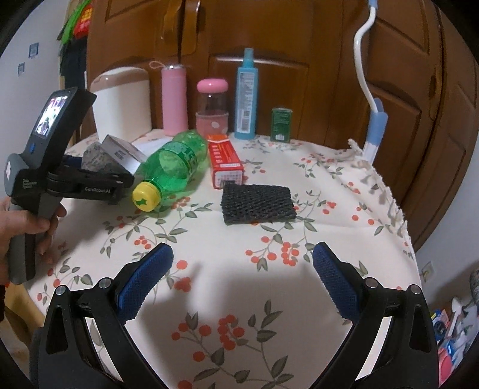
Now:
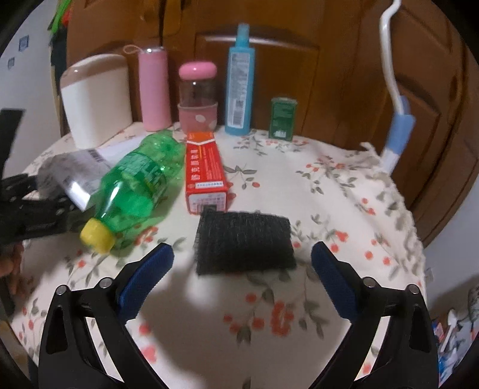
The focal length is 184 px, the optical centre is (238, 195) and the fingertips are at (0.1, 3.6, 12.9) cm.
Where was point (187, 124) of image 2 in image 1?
[204, 129]
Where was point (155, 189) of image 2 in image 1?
[191, 166]
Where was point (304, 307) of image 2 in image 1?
[305, 247]
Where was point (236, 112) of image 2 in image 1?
[244, 120]
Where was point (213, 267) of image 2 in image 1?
[235, 219]
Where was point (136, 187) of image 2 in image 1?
[178, 163]
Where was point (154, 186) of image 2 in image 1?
[190, 164]
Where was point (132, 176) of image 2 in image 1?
[175, 155]
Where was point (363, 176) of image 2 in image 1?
[349, 166]
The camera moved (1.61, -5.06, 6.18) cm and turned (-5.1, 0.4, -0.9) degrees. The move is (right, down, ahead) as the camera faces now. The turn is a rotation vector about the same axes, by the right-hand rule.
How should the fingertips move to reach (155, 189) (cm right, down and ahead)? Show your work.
In image 1: (191, 166)
Lens distortion: small
With the camera's turn undone = (191, 166) rotated by (5.1, -0.4, 0.9) degrees = (189, 148)
Disparity in y = 148 − 189 = -41 px
Pixels from centre = 148 − 195 = -47 px
Depth = (focal length × move down − pixels from centre × move ahead) / disparity = (184 × (-5.06) − (-47) × 6.18) / (-41) = (-931.04 − (-290.46)) / (-41) = -640.58 / (-41) = 15.6 cm
Right of the camera ≈ -7.5 cm
Down from the camera ≈ -0.6 cm
From the fingertips = (right, down, depth) − fingertips = (-7.5, -0.6, 15.6) − (0.1, 3.6, 12.9) = (-7.6, -4.2, 2.7) cm
Between the fingers? no
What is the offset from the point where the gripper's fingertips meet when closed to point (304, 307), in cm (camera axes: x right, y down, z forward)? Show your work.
In image 1: (305, 247)
Lens distortion: too large to triangulate
Estimated depth ≈ 12.0 cm
Right of the camera ≈ 5.2 cm
Down from the camera ≈ 8.9 cm
From the fingertips = (right, down, depth) − fingertips = (5.2, 8.9, 12.0) − (0.1, 3.6, 12.9) = (5.1, 5.3, -0.9) cm
Between the fingers? no
